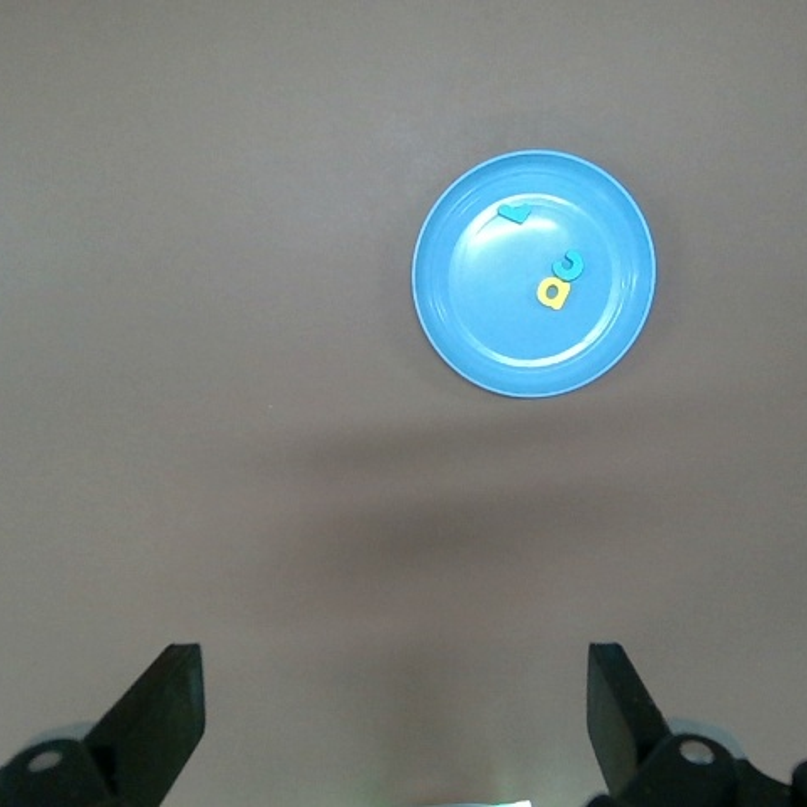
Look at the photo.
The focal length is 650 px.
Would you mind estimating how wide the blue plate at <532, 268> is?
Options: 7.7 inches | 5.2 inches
7.7 inches
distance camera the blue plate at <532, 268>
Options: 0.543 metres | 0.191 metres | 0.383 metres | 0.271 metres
0.543 metres
